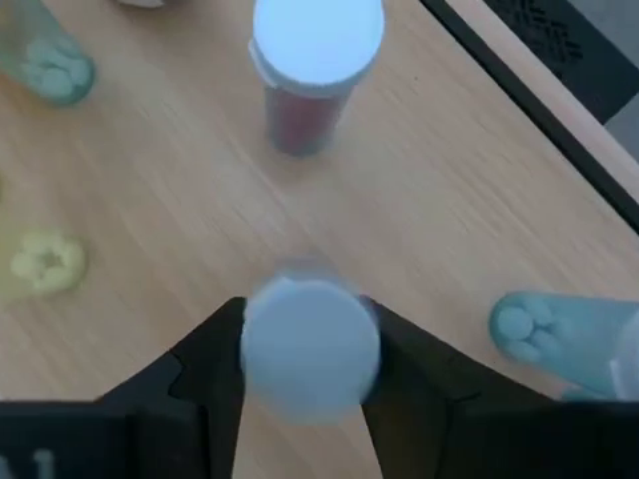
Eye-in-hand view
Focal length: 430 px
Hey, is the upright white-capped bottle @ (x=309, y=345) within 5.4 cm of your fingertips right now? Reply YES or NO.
YES
